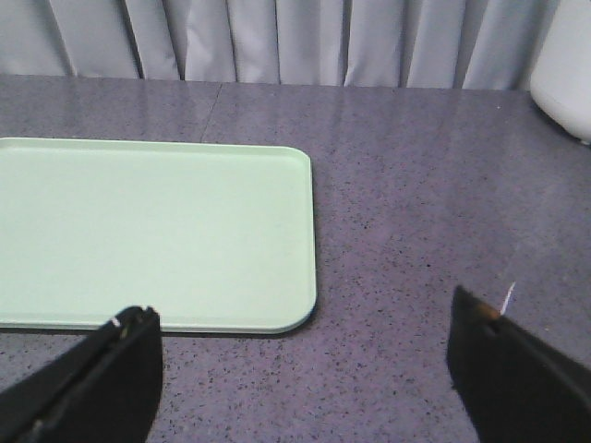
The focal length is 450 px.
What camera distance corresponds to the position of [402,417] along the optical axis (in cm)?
28.4

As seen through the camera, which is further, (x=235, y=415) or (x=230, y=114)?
(x=230, y=114)

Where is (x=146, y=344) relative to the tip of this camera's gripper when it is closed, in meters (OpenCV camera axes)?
(-0.037, -0.001, -0.010)

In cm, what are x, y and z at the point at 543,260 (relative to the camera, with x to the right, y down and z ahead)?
(22.0, 4.4, 40.3)

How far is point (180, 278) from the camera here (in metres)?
0.37

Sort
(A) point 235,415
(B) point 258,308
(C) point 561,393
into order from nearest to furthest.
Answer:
(C) point 561,393 → (A) point 235,415 → (B) point 258,308

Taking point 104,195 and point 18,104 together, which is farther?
point 18,104

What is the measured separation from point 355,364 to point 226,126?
377 millimetres

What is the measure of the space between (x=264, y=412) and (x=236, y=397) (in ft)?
0.07

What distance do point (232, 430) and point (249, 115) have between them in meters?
0.44

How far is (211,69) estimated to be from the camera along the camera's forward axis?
71.0 cm

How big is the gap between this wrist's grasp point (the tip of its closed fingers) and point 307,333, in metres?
0.22

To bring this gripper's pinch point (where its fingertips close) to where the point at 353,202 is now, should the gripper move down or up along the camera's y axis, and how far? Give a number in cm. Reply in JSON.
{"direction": "up", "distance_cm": 4.0}

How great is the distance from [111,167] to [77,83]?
274mm

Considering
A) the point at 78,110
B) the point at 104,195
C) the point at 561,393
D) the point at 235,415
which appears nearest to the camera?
the point at 561,393

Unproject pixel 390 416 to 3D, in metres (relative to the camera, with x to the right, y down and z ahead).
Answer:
(0.060, 0.128, 0.284)

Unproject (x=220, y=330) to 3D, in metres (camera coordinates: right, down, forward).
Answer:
(-0.051, 0.085, 0.322)

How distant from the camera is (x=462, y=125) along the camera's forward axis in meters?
0.62

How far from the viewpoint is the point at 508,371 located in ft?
0.28

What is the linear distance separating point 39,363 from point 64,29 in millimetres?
548

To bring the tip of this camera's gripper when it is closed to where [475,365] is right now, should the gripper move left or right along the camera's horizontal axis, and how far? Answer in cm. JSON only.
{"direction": "right", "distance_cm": 3.7}

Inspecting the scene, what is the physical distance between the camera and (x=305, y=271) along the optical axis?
1.238ft

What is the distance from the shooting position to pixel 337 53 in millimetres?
688

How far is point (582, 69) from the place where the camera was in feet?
1.75

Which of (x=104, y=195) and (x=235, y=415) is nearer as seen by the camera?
(x=235, y=415)

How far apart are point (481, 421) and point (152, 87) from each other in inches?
26.94

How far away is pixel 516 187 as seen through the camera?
498 millimetres
